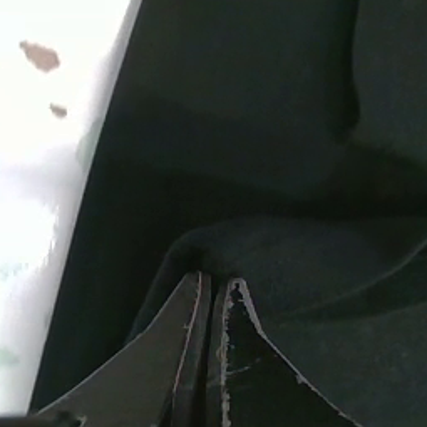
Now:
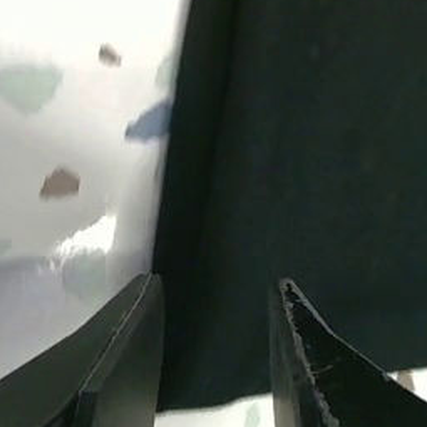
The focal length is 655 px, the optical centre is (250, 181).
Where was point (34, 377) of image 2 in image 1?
on the gripper
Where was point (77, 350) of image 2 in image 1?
on the gripper
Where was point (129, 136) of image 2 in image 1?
out of view
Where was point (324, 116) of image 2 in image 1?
out of view
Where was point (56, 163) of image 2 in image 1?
out of view
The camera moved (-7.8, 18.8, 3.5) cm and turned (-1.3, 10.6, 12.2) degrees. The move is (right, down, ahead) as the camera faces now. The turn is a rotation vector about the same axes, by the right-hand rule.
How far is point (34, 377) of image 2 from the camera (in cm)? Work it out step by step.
Same point in image 1: it moves with the camera, so can't triangulate
Depth ~ 8.8 cm
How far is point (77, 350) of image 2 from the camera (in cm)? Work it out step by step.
Same point in image 1: it moves with the camera, so can't triangulate
Depth ~ 9.7 cm
